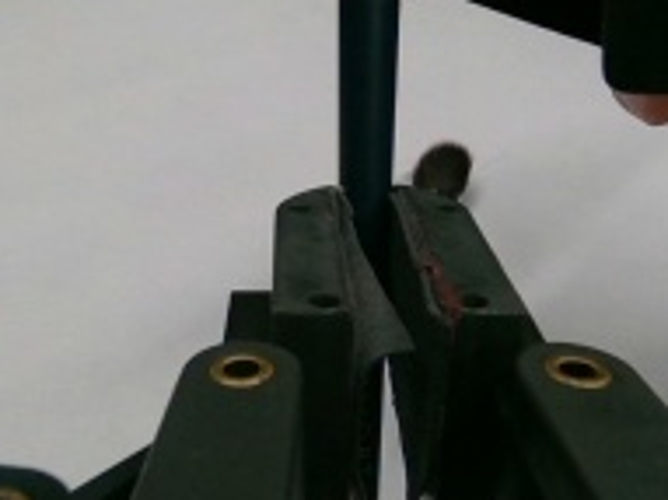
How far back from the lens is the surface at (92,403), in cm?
Looks like 20.5 centimeters.
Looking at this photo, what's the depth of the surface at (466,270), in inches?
3.0 inches, roughly.
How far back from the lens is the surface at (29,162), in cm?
Looks like 29.1 centimeters.
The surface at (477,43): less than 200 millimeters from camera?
no
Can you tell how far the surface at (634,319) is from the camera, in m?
Maybe 0.270 meters.
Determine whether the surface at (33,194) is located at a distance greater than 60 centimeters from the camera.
no
